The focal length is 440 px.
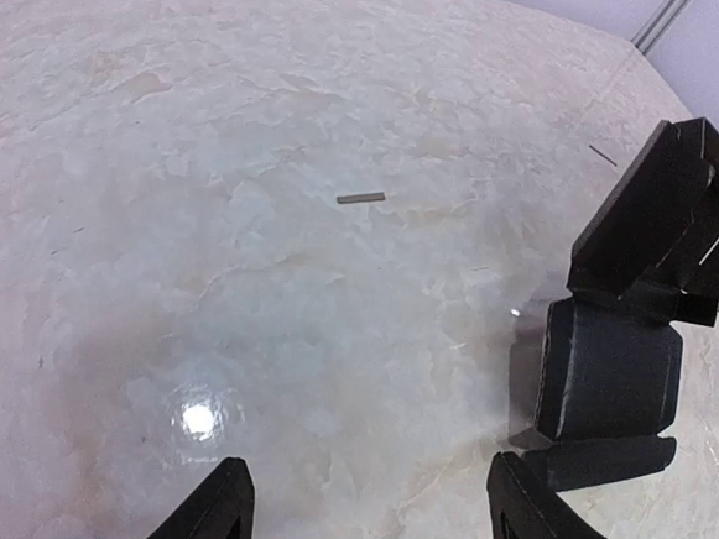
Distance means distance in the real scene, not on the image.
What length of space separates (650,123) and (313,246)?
49.1cm

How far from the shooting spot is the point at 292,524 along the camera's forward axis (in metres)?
0.166

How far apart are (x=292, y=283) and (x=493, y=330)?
0.115m

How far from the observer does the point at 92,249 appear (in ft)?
0.643

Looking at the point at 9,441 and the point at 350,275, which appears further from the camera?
the point at 350,275

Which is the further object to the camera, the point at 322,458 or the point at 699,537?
the point at 699,537

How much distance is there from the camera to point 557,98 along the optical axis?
39.4cm

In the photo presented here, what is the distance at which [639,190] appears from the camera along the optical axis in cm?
16.0

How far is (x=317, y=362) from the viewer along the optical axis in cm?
20.4

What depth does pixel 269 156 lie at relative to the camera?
253 mm

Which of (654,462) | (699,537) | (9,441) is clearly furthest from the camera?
(699,537)

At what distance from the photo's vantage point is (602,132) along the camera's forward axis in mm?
390

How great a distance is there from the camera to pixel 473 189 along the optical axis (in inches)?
11.36

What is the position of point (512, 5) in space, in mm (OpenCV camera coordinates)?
(207, -355, 490)

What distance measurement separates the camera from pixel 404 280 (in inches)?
9.41

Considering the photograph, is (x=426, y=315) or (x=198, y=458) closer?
(x=198, y=458)

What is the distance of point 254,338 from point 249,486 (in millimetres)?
111

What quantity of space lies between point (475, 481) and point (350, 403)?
0.248 ft

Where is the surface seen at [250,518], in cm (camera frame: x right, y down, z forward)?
(-2.7, 6.2, 9.5)

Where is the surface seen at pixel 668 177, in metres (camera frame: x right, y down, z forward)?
(0.131, -0.038, 0.150)

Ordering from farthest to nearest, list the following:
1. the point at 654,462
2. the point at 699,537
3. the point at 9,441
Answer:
1. the point at 699,537
2. the point at 654,462
3. the point at 9,441

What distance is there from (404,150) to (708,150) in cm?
19.1

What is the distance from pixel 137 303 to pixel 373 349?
0.386 feet
